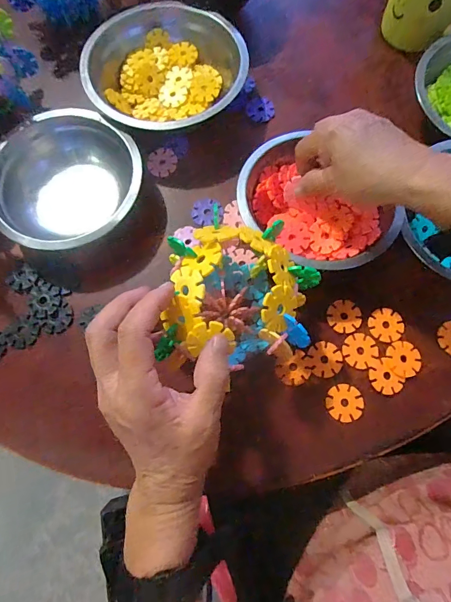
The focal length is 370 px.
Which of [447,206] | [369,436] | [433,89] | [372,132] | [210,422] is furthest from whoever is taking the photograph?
[433,89]

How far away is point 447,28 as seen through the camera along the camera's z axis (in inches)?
15.71

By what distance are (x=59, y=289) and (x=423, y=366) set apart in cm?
34.4

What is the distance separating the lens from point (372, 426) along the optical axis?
31.6 cm

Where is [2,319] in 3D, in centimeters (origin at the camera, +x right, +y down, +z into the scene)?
(-20.8, 1.7, 34.2)

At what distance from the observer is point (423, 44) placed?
40.9cm

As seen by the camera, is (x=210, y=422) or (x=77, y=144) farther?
(x=77, y=144)

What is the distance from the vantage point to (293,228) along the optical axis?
1.119ft

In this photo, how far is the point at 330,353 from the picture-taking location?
1.091ft

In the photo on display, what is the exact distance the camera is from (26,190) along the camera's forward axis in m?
0.352

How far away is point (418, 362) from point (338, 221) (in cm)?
14.7

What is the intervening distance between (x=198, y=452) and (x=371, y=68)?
17.60 inches

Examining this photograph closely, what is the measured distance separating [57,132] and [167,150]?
10.6cm

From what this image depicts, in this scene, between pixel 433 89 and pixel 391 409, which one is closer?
pixel 391 409

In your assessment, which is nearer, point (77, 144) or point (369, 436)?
point (369, 436)

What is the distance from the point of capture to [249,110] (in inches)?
15.66

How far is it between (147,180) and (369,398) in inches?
11.92

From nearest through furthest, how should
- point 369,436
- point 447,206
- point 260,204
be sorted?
1. point 447,206
2. point 369,436
3. point 260,204

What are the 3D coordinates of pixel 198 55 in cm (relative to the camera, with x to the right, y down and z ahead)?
(-3.0, -27.3, 40.8)

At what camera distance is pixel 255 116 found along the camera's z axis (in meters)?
0.398

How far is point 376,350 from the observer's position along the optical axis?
13.11 inches

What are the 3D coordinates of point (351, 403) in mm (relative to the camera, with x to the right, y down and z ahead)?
(110, 89, 320)

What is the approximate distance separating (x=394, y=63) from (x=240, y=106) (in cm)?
18.5
